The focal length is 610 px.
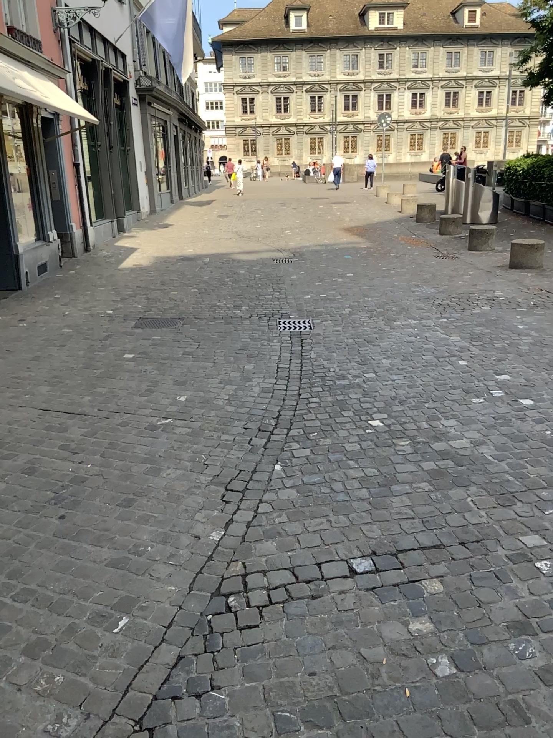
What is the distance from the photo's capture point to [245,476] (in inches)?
132

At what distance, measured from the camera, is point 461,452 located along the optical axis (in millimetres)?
3455

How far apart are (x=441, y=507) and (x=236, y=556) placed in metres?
1.00

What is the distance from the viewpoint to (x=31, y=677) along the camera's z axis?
78.5 inches

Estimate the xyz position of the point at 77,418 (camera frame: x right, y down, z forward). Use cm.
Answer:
(-132, 38, 411)

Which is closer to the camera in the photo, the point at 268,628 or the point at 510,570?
the point at 268,628

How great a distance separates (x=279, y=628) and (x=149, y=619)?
0.48m

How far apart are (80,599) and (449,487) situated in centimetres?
180

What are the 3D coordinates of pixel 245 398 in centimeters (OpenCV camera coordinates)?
(-22, 27, 448)

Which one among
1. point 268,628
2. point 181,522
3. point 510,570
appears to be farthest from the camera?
point 181,522

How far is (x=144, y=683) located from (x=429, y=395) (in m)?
2.91

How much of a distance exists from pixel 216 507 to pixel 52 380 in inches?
95.8

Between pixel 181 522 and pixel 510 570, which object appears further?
pixel 181 522

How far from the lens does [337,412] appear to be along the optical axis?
415 cm

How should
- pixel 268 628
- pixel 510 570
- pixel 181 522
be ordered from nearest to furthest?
1. pixel 268 628
2. pixel 510 570
3. pixel 181 522

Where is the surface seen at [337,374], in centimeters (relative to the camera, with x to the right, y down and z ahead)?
(49, 11, 487)

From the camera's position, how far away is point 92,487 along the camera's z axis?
320 centimetres

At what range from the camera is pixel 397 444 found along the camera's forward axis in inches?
143

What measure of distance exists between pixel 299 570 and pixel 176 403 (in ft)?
6.92

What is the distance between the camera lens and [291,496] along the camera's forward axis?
3.12 metres

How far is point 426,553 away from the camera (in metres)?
2.57

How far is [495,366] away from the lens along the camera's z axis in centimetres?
486
